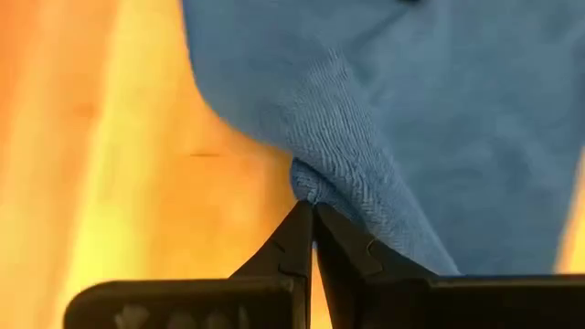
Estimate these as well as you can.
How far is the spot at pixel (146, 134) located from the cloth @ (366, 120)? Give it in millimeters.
120 millimeters

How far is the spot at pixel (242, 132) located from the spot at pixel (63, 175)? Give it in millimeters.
99 millimeters

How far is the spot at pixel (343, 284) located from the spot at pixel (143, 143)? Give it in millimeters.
138 millimeters

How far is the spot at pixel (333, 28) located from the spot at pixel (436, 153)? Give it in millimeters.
94 millimeters

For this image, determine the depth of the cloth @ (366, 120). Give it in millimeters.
156 millimeters

